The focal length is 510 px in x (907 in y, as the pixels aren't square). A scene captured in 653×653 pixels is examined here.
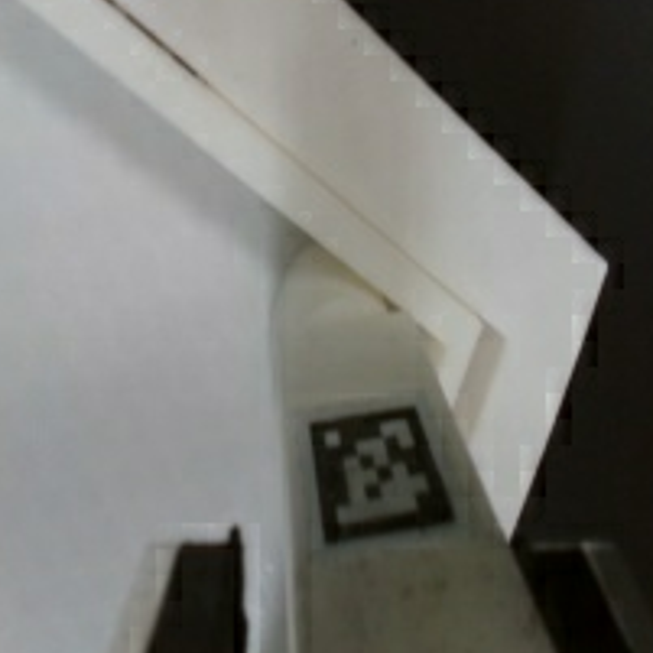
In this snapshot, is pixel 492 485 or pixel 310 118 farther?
pixel 492 485

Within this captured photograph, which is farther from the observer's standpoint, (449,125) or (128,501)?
(128,501)

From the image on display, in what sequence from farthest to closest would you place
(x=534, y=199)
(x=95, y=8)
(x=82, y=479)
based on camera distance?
1. (x=82, y=479)
2. (x=534, y=199)
3. (x=95, y=8)

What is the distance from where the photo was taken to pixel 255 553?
15.2cm

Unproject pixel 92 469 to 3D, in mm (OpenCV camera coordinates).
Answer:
(-62, 21, 138)

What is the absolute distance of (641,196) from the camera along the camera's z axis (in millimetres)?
148

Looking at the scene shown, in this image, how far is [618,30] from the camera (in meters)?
0.135

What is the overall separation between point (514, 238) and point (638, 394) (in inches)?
3.05

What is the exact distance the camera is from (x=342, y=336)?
4.04 inches

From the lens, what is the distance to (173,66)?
0.097 meters

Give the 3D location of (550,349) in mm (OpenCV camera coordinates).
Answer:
(56, 3, 126)

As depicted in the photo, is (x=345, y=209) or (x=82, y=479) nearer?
(x=345, y=209)

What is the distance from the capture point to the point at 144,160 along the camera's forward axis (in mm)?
123

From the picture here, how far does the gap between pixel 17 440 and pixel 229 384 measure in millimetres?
53

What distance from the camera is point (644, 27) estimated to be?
13.6 centimetres

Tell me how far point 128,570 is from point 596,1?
0.154 metres

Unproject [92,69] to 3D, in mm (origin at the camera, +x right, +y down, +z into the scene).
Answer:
(-52, -32, 117)

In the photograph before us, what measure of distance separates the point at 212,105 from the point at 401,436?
5.1cm

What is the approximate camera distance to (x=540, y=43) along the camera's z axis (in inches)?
5.23

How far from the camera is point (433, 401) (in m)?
0.088

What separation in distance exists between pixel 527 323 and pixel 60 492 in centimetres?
12.2

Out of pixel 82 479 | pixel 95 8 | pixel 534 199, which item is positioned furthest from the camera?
pixel 82 479

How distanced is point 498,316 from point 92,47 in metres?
0.092
